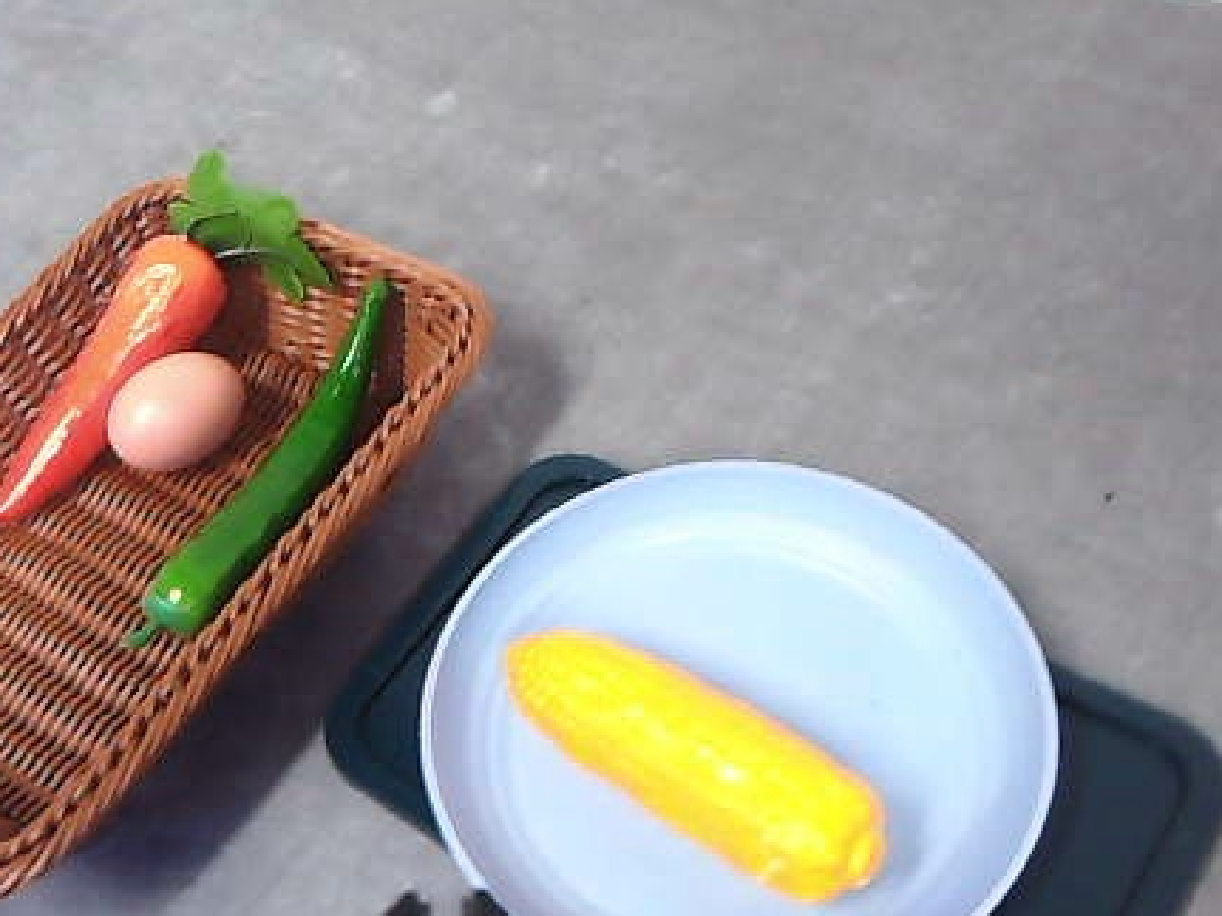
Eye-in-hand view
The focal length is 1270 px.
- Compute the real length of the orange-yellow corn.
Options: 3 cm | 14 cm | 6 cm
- 14 cm
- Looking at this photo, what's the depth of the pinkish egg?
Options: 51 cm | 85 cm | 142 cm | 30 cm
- 51 cm
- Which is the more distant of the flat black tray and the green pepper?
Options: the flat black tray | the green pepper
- the green pepper
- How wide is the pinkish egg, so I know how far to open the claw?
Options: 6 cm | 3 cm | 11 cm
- 6 cm
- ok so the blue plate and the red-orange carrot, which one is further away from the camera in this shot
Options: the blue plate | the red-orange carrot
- the red-orange carrot
